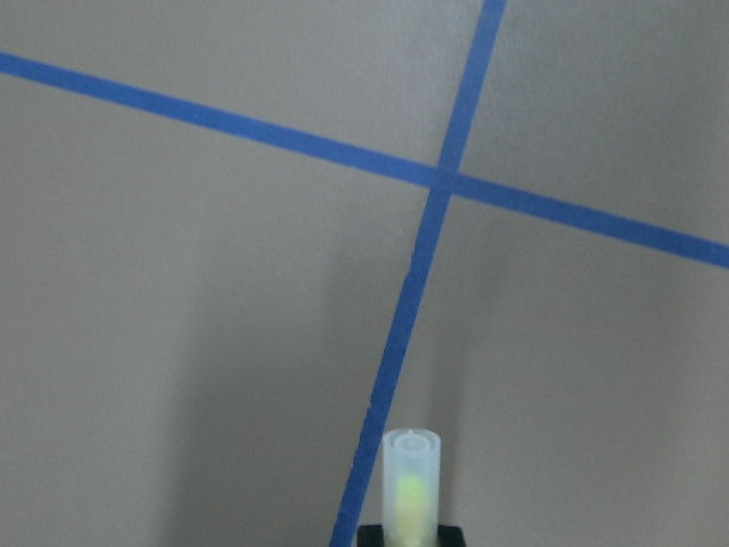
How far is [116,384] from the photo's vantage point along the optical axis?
265mm

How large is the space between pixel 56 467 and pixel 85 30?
0.23 m

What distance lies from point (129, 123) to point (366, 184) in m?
0.12

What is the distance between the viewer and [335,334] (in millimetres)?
256

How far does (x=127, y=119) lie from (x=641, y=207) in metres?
0.26

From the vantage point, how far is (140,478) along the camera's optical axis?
0.862 feet

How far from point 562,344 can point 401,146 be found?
0.398ft

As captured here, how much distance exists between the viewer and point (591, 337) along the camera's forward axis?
9.69 inches

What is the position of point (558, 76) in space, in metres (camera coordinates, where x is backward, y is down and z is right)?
(-0.250, -0.093, 0.092)

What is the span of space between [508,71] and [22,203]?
254 mm

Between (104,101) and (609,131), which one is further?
(104,101)

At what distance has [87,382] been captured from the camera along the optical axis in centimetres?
26.6

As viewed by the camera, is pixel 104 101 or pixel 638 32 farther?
pixel 104 101

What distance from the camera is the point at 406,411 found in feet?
0.83

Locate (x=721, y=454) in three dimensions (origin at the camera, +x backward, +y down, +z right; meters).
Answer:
(-0.240, 0.084, 0.164)

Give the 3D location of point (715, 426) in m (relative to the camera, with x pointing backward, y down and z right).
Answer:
(-0.241, 0.071, 0.162)

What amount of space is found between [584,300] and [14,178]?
293 millimetres

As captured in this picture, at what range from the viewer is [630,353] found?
24.4 cm

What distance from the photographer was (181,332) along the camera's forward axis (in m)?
0.26

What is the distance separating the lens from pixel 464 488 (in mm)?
250
